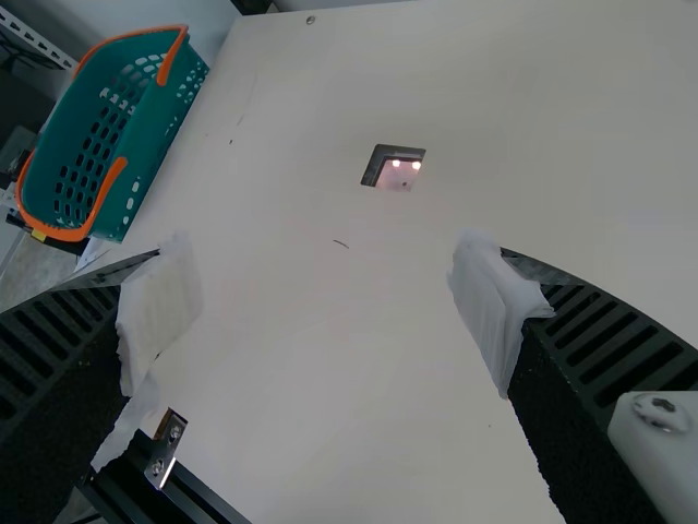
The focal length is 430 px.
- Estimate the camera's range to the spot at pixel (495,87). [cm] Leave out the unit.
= 42.2
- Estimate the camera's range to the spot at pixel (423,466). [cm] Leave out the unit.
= 34.5
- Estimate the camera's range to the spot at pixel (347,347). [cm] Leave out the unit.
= 41.0
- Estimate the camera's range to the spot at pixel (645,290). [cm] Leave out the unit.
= 31.2
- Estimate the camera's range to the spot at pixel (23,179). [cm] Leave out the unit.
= 71.0
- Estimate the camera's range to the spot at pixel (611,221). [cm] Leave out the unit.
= 33.7
